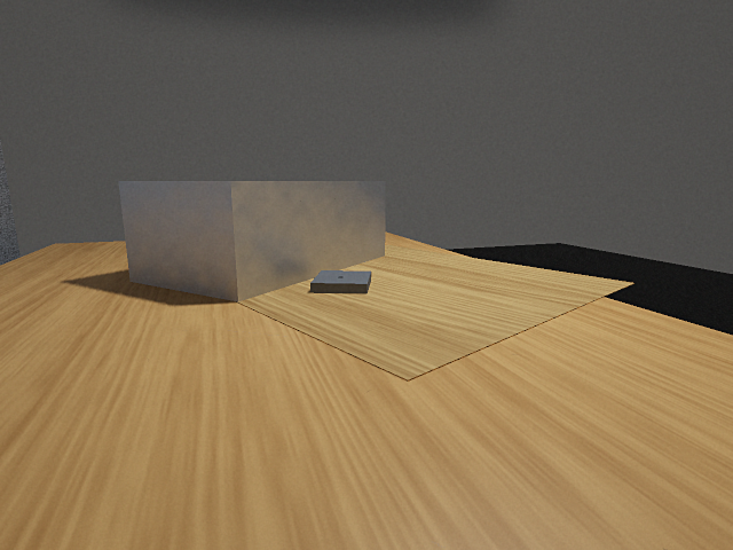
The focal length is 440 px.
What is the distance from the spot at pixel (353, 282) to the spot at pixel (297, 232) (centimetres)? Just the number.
9.8

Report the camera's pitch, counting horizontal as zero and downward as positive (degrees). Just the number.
12

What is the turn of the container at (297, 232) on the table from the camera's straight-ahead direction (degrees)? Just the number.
30

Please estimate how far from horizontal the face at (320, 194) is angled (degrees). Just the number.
90

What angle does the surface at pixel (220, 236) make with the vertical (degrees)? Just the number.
0

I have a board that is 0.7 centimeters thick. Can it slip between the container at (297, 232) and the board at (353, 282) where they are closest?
yes

